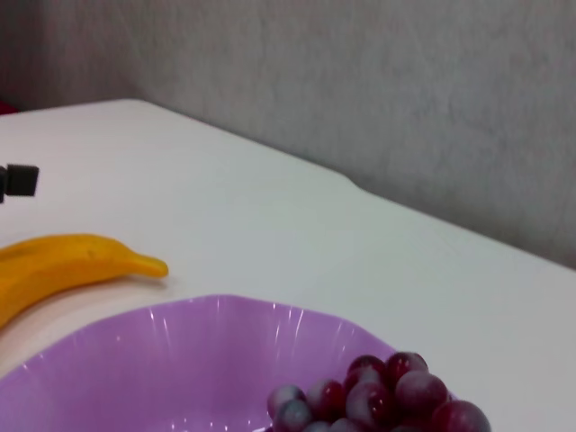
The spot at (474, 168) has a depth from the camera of 0.580 m.
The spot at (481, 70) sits 0.544 m from the camera.
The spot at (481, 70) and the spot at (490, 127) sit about 0.057 m from each other.
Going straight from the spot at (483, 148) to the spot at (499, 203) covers 0.061 m.
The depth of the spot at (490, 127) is 0.556 m.
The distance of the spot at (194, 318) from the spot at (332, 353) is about 0.079 m.
